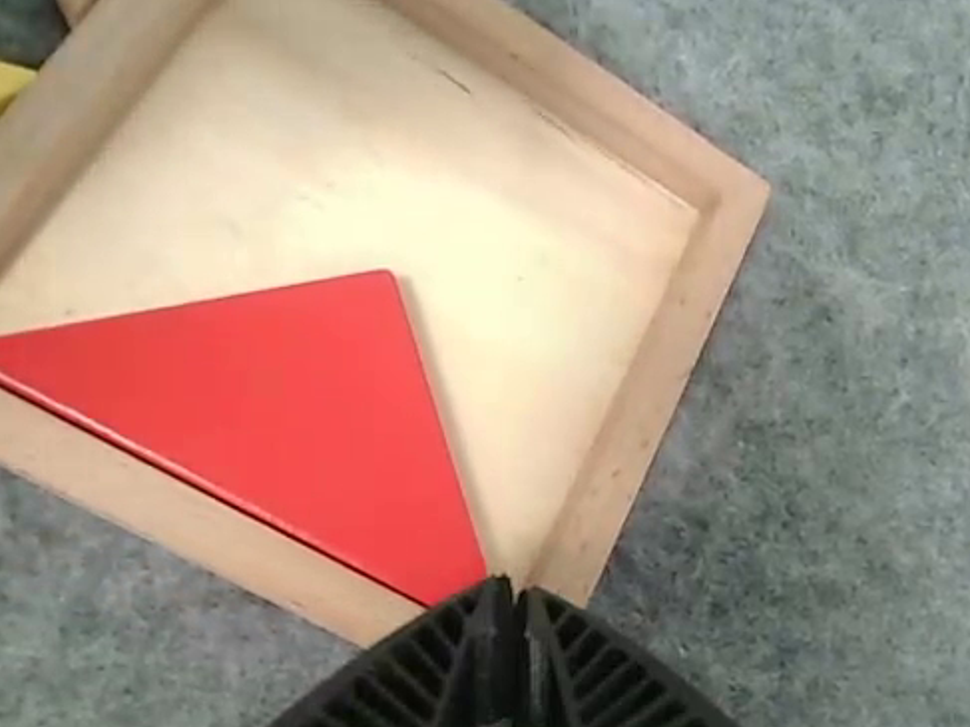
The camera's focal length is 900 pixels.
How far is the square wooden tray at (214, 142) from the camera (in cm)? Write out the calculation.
True size ~ 12.4 cm
Edge pixels: (10, 111), (661, 437)
Apparent size = sqrt((661 - 10)**2 + (437 - 111)**2) = 728 px
Depth = focal length * true size / apparent size = 900 * 12.4 / 728 = 15.3 cm
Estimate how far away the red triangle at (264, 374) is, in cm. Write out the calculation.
True size ~ 3.9 cm
Edge pixels: (205, 488), (312, 283)
Apparent size = sqrt((312 - 205)**2 + (488 - 283)**2) = 231 px
Depth = focal length * true size / apparent size = 900 * 3.9 / 231 = 15.2 cm
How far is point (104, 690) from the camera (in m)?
0.140
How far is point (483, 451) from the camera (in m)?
0.168
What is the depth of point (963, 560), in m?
0.199
